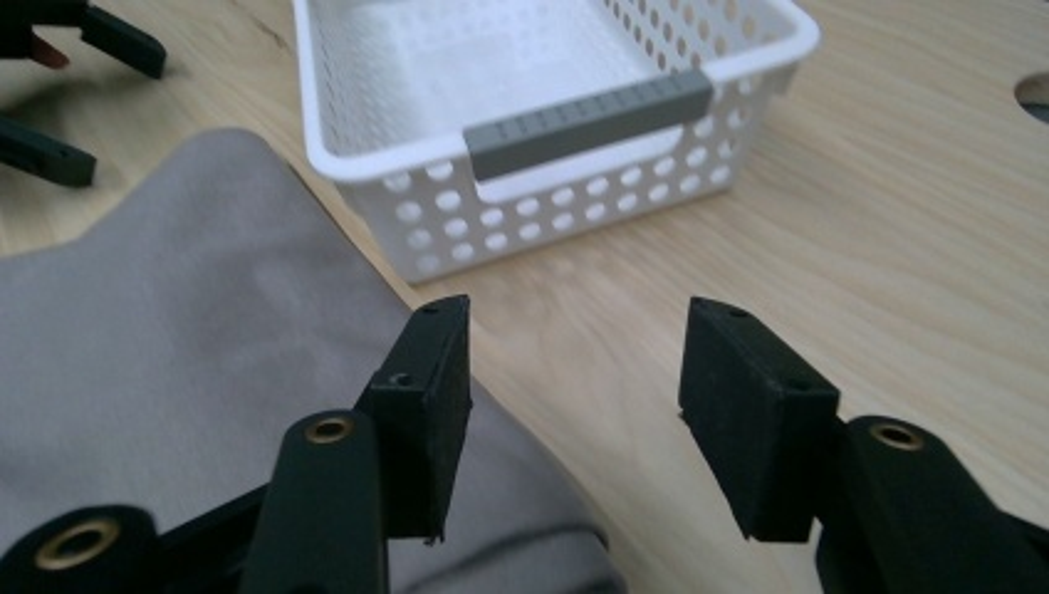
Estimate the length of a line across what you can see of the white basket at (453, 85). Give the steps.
Physical size ≈ 16.3 cm
Opposite edges: (308, 141), (750, 141)
Size in the image = 750 - 308 = 442 px
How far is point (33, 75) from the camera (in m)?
0.348
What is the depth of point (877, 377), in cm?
18.6
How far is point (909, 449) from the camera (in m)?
0.064
